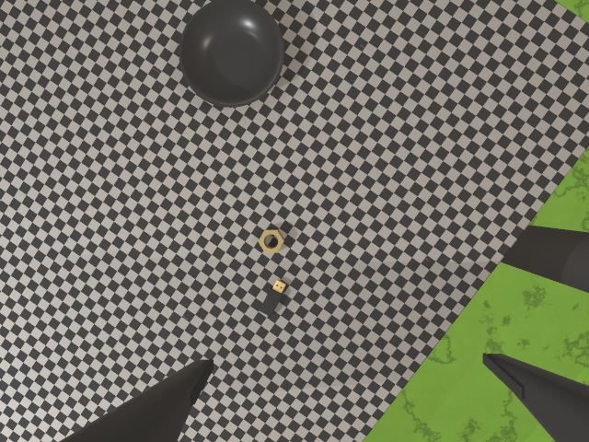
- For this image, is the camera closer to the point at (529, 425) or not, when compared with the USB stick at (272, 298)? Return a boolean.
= False
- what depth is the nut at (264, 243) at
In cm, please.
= 42.1
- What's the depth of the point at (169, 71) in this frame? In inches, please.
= 16.8
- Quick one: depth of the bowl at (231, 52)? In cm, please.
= 41.7
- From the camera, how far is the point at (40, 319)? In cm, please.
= 45.7
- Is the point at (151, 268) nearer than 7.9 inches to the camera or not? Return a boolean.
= False
